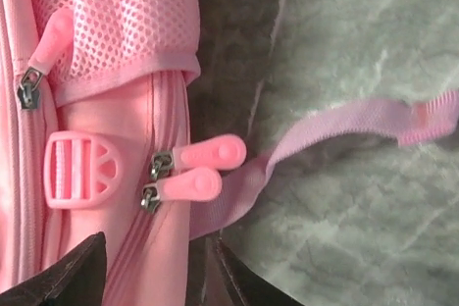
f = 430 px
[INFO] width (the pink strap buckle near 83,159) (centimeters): 3.1
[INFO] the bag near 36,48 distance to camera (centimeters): 16.5
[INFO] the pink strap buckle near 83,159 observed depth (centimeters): 16.6
